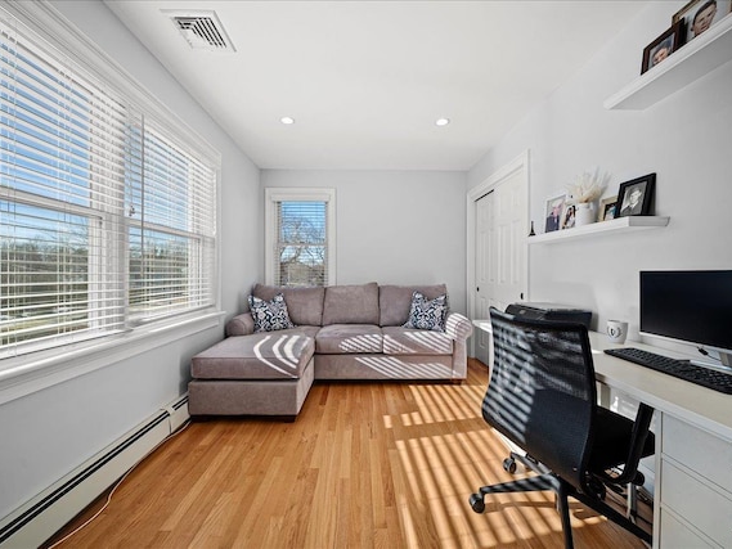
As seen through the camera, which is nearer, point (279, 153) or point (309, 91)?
point (309, 91)

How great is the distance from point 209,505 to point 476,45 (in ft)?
9.60

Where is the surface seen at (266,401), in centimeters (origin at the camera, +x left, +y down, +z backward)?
(75, 96, -255)

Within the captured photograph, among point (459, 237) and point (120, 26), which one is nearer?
point (120, 26)

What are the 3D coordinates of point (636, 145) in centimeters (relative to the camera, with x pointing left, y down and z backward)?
(-145, -69, -181)

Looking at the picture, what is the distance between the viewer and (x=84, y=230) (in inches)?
67.1

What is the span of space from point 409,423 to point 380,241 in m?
2.57

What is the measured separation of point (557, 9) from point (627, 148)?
824 mm

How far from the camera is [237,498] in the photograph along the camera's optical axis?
5.62 ft

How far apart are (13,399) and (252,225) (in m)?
3.15

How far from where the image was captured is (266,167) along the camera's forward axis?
4.51 m

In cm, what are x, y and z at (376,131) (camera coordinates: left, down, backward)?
(-10, -141, -333)

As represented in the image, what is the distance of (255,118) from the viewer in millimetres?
3061

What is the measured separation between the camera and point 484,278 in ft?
13.4

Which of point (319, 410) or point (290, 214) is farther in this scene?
point (290, 214)

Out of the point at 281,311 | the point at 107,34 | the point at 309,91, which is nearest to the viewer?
the point at 107,34

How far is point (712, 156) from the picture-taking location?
1.43 meters

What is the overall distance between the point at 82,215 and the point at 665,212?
2.87 metres

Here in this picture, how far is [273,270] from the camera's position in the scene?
15.1ft

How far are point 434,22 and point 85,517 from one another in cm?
303

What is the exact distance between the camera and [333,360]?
11.2 ft

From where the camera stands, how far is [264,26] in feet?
6.18

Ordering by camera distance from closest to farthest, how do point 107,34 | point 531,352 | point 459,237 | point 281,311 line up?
point 531,352 < point 107,34 < point 281,311 < point 459,237
